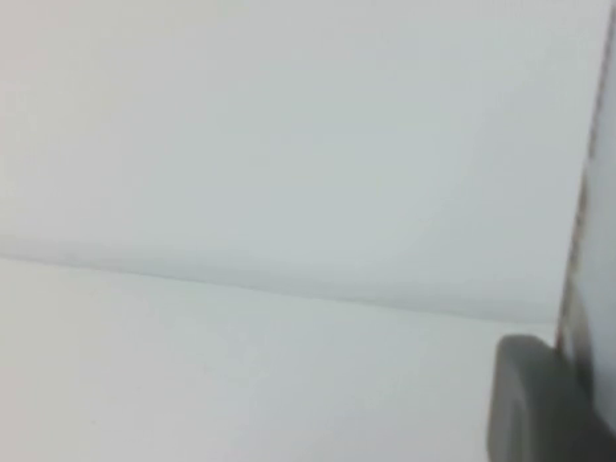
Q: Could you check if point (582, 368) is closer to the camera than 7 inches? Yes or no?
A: Yes
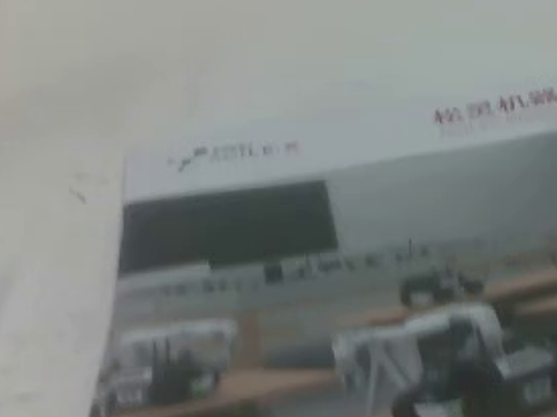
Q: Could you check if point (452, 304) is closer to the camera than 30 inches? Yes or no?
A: Yes
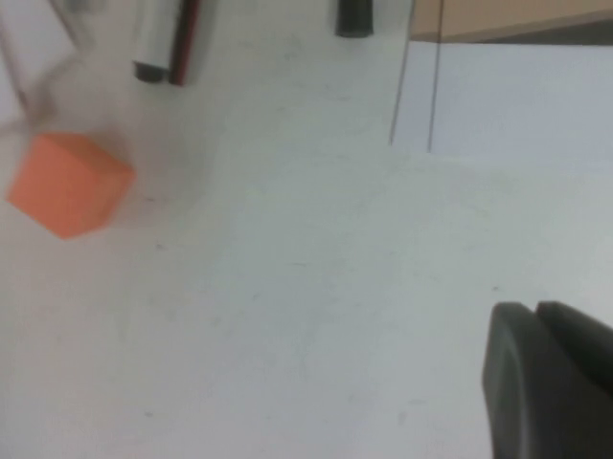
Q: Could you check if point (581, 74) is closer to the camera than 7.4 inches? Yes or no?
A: No
